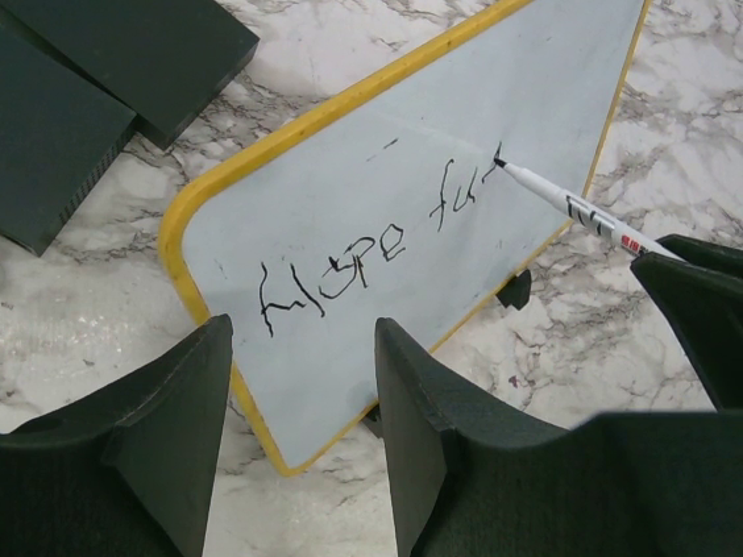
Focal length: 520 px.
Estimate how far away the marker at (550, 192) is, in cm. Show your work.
Real size: about 8.1 cm
Edge pixels: (494, 159), (647, 250)
Apparent size = sqrt((647 - 494)^2 + (250 - 159)^2) = 178 px
Depth = focal length * real size / apparent size = 520 * 8.1 / 178 = 23.7 cm
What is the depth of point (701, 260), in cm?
21.6
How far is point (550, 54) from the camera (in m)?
0.238
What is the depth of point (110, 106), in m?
0.299
